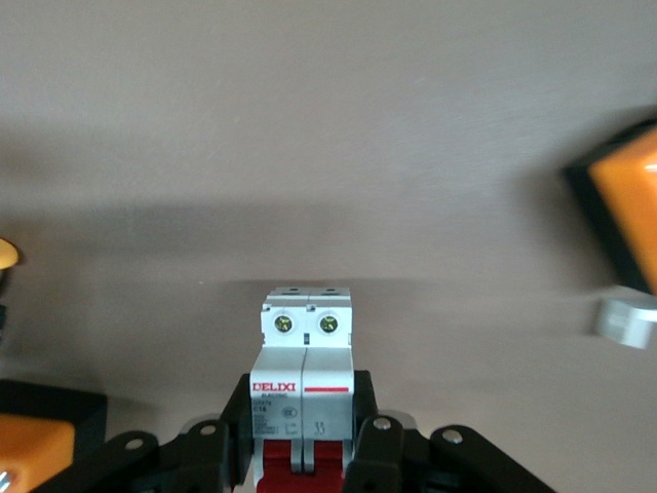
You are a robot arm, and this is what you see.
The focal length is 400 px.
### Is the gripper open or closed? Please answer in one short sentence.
The gripper is closed around an object.

### Estimate the distance that separates the white circuit breaker seen at 305,380 and point 335,374.
0.011m

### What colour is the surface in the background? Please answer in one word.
Grey

### Point 223,468 nearer to the lens than the white circuit breaker seen at 305,380?
yes

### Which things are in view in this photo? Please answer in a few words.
Circuit breaker, black gripper, orange-and-black objects, grey surface

